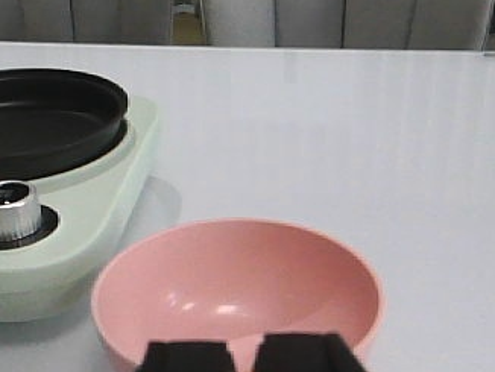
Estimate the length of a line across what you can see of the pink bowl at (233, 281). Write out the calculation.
Physical size: about 13.0 cm
Opposite edges: (91, 302), (383, 302)
Apparent size = 383 - 91 = 292 px
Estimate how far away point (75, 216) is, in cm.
40.6
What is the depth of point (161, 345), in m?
0.108
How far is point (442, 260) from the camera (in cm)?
46.9
